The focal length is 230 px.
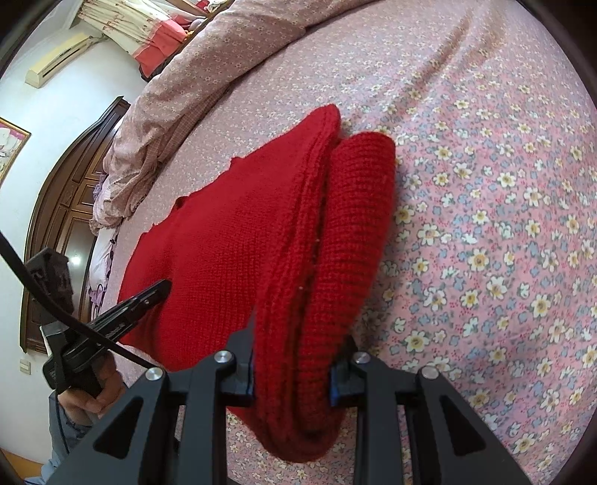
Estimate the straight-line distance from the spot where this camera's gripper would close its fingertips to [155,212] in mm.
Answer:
484

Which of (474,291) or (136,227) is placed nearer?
(474,291)

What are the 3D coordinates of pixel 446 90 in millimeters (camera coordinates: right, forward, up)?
(120, 106, 125)

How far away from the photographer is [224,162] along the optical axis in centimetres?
29.3

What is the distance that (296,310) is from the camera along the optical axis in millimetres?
83

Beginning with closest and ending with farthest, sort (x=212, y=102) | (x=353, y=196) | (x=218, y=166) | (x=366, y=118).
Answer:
(x=353, y=196) < (x=366, y=118) < (x=218, y=166) < (x=212, y=102)

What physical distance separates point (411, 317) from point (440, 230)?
47mm

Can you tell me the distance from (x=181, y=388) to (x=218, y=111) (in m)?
0.49

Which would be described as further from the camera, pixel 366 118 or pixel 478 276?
pixel 366 118

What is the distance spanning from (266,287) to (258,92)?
1.186 ft

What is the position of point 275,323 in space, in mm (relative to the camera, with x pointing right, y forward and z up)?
(-5, 81, -25)

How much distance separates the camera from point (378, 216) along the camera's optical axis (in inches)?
3.64

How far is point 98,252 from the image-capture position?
860mm

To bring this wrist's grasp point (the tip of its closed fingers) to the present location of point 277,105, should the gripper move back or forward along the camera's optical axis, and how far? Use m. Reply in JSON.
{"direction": "forward", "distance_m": 0.123}

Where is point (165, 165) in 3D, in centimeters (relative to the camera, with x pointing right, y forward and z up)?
(-34.8, 54.4, 25.4)

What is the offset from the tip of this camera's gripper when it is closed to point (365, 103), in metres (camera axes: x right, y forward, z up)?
(0.065, 0.026, 0.165)

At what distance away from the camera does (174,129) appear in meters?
0.46

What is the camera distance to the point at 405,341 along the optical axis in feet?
0.32

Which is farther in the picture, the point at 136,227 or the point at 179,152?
the point at 136,227

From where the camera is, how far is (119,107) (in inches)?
50.99

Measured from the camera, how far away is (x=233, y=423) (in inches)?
6.17

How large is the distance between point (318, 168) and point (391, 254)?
5.9 centimetres

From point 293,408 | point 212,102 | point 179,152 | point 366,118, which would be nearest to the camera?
point 293,408

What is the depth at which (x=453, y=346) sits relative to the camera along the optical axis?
0.08 m

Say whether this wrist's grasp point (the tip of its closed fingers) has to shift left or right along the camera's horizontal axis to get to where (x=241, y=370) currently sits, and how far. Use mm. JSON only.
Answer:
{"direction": "left", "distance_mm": 18}

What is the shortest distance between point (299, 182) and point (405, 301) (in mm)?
80

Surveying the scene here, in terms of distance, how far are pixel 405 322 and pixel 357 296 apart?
38 millimetres
